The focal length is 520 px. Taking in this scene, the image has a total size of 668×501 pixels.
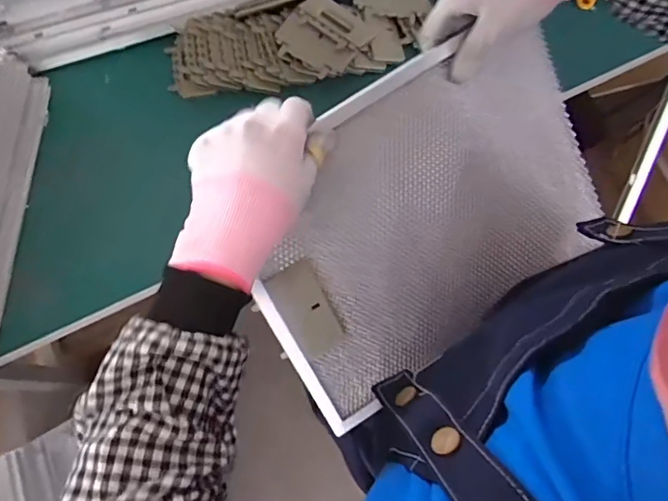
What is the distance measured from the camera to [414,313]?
48.7 cm

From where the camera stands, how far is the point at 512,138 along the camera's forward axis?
0.480 meters

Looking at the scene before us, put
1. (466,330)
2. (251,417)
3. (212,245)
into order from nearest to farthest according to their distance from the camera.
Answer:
(212,245) < (466,330) < (251,417)

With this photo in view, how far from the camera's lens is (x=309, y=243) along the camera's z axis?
43.1 centimetres

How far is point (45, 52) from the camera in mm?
605

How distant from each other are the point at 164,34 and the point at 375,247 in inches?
14.56

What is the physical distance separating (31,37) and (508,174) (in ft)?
1.805

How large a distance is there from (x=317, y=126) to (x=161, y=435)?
9.78 inches

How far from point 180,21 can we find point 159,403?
47.1 cm

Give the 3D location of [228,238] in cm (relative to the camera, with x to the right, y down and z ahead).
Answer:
(-6.9, -0.8, 33.9)

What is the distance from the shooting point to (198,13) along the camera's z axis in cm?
60.3

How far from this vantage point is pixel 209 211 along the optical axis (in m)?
0.343

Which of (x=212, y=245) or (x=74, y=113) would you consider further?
(x=74, y=113)

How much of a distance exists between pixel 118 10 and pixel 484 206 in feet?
1.538

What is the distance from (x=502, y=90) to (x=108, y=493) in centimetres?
42.1

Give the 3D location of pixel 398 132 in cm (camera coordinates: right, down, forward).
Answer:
(5.6, -10.2, 44.7)

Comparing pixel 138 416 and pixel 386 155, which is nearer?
pixel 138 416

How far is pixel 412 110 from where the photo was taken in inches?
17.46

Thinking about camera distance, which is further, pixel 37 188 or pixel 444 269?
pixel 37 188

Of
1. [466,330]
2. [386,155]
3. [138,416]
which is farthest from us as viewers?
[466,330]

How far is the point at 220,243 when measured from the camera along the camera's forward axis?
1.105ft

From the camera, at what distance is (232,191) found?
0.344 metres

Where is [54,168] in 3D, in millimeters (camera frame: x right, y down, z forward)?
(-320, -94, 594)
